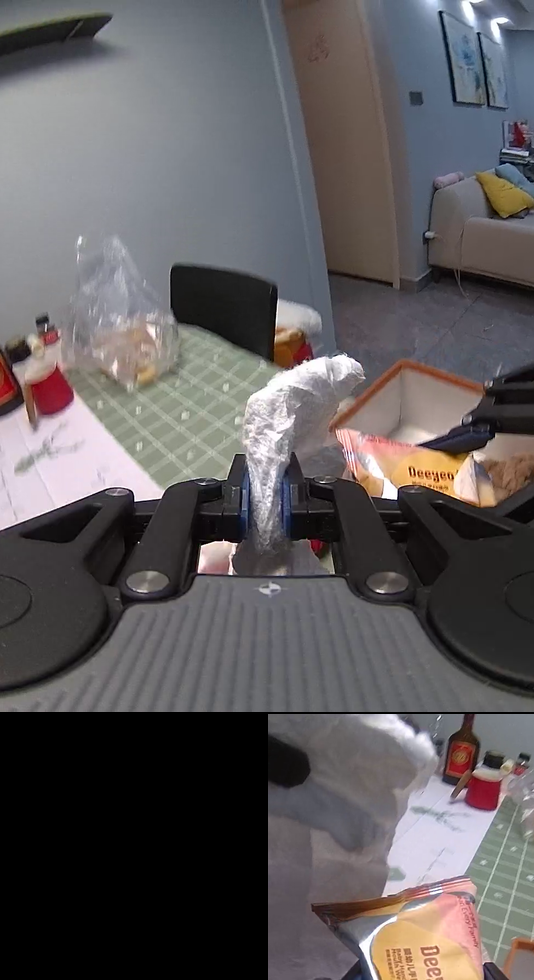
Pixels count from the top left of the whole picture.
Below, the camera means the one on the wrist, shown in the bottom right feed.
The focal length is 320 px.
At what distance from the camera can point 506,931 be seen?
0.482 metres

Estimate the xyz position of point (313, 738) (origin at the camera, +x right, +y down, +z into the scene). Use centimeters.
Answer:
(-3.4, -4.3, 12.3)

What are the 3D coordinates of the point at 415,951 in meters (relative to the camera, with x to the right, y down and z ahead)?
(0.006, 0.041, 0.126)

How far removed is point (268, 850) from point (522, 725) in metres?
1.027

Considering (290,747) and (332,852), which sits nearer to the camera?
(290,747)

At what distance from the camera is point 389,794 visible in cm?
13.2

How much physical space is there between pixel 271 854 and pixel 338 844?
0.110ft

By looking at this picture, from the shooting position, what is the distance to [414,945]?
0.417 feet

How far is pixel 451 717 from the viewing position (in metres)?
1.068

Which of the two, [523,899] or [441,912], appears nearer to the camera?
[441,912]

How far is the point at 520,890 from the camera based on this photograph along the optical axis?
22.72 inches

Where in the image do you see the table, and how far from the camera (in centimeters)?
(521,875), 62.0 centimeters

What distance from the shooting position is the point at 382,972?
11.7cm

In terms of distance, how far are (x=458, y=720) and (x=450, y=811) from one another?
409mm

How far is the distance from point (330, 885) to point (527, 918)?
1.446ft

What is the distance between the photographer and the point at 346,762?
12.7 cm

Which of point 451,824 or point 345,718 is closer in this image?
point 345,718

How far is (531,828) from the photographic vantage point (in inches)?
29.19
